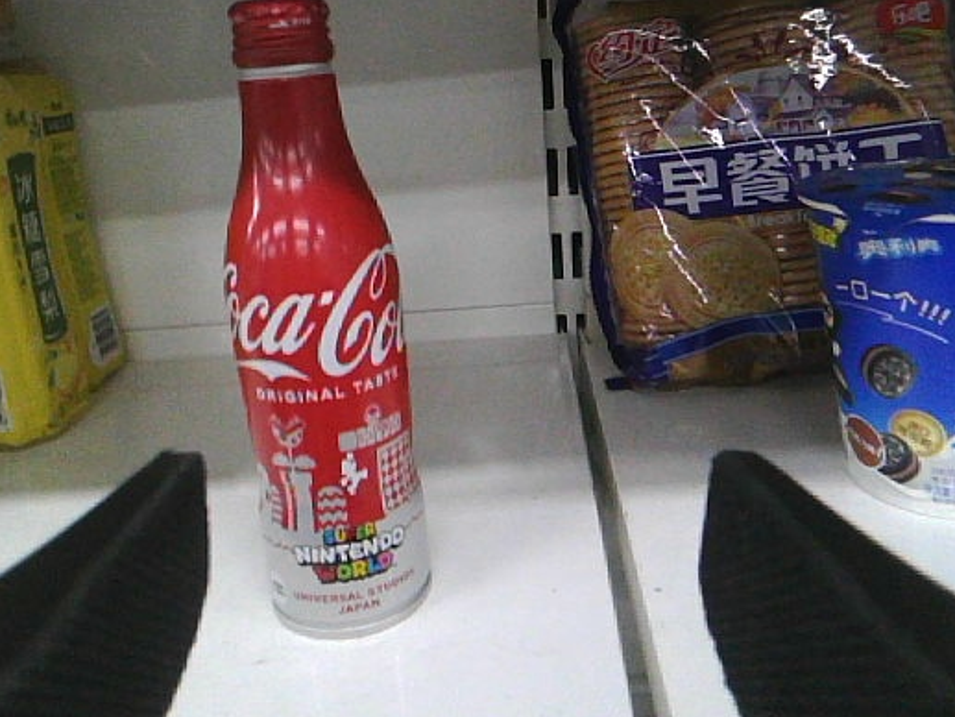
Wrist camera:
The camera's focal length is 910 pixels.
> Right or left: which way to slide the gripper toward the red cap?
For the red cap, it's left.
> Would the gripper still be short of the red cap after advancing 9 centimetres in the direction it points? (Y/N)
Y
